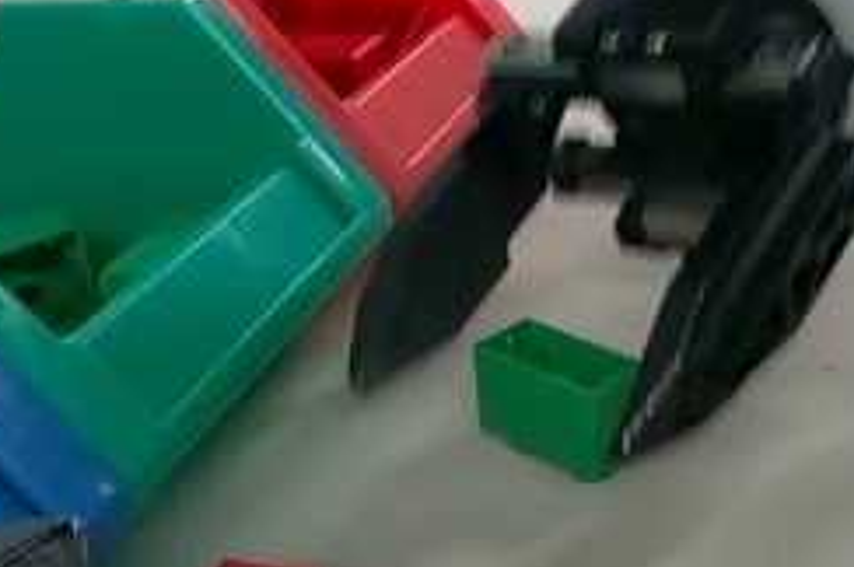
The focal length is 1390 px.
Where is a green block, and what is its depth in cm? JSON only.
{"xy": [558, 393], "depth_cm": 26.3}
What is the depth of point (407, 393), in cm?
30.4
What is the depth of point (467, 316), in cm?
31.0
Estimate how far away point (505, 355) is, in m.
0.276
